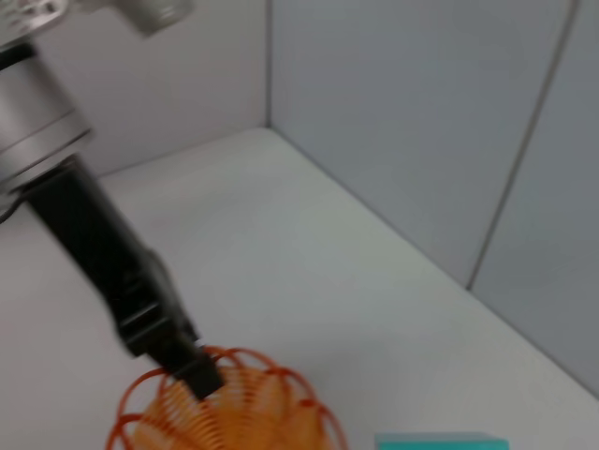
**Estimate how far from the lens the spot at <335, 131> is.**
Maybe 72.0 cm.

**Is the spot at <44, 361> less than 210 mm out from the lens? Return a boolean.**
False

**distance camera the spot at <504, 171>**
Estimated at 52.3 cm.

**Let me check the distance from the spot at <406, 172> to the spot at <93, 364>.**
Estimated: 37.2 cm.

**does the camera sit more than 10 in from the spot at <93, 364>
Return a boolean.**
True

